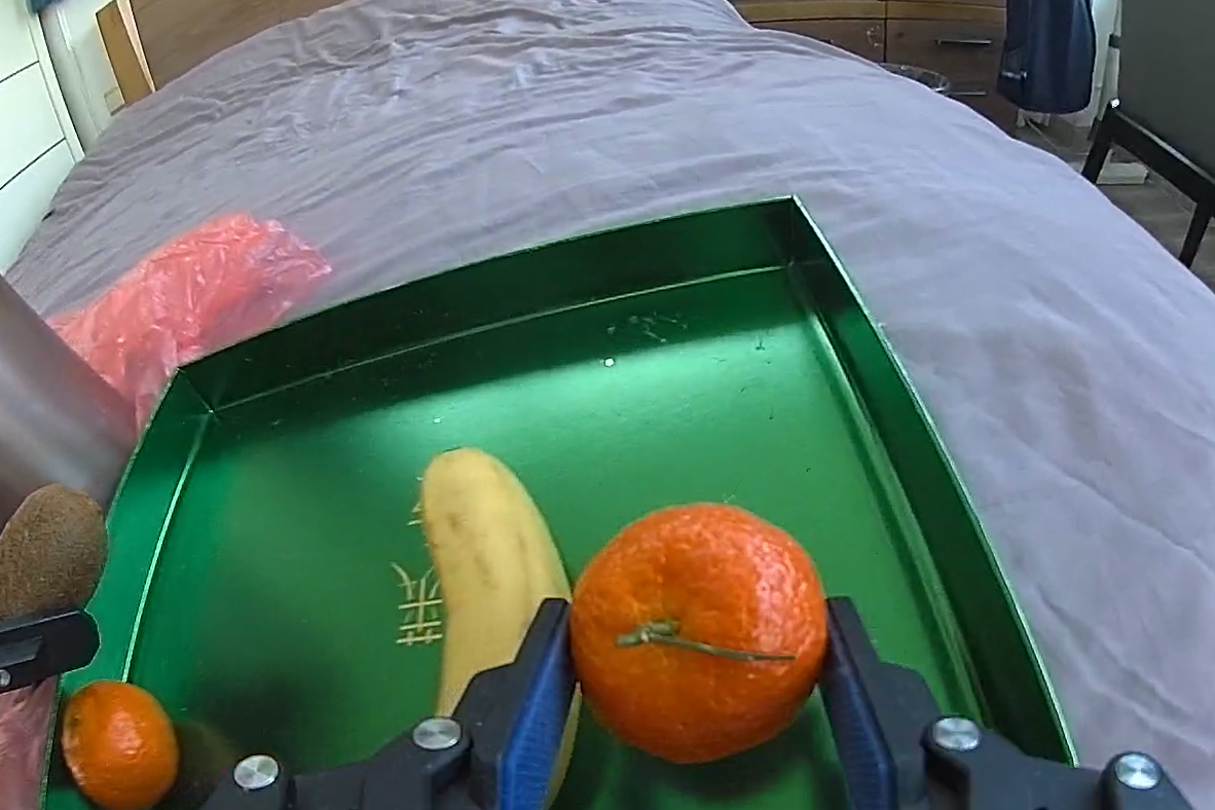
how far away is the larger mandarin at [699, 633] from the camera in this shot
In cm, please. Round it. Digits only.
10

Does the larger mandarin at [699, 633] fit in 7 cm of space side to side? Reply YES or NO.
YES.

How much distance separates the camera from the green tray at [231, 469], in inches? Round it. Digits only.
9

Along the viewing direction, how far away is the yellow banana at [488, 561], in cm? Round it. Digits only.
14

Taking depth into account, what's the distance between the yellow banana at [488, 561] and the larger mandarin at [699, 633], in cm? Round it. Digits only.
7

